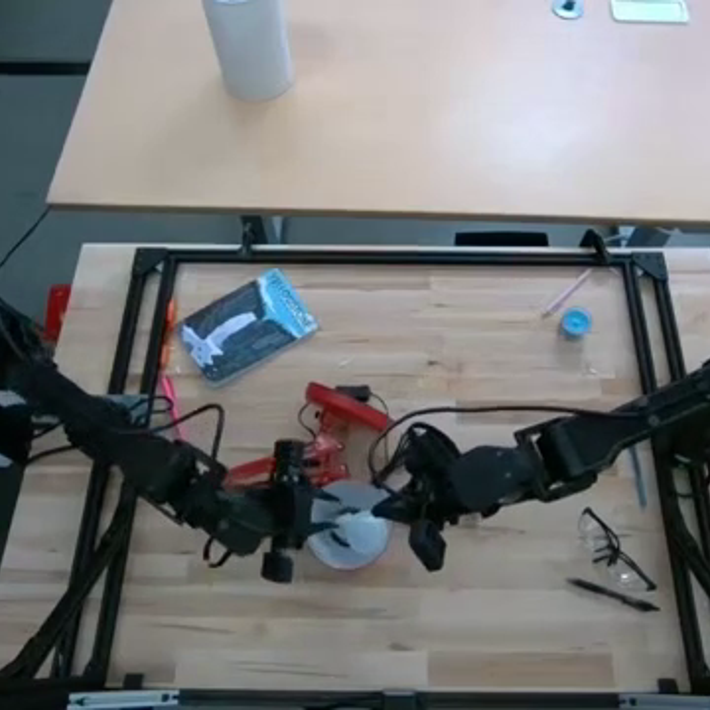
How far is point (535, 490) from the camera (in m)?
0.691
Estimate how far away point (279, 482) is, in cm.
75.8
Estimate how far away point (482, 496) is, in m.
0.623
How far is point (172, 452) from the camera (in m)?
0.719
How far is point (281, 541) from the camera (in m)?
0.809
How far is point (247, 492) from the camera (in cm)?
77.8
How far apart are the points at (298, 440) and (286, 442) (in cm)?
1.6
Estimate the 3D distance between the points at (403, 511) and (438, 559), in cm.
9.4
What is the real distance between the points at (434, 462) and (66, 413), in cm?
40.0
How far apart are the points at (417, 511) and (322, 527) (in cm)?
18.2
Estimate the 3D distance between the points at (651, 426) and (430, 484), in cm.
23.9
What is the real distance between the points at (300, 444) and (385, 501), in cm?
13.5
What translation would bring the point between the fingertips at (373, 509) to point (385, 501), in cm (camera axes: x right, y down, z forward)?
1.5, -1.2, -1.0
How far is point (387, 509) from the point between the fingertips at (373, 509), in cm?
2.7
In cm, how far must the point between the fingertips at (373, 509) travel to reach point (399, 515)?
3.9
